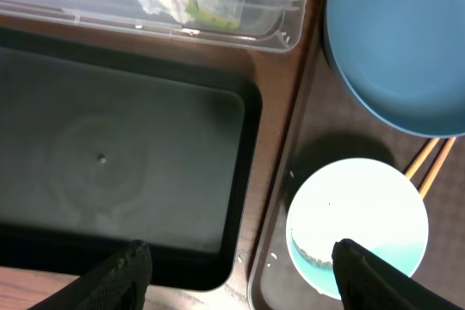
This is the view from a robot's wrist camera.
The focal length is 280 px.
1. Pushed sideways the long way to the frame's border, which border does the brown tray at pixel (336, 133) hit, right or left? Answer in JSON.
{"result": "left"}
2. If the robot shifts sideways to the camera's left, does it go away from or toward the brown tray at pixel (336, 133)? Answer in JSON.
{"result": "away from"}
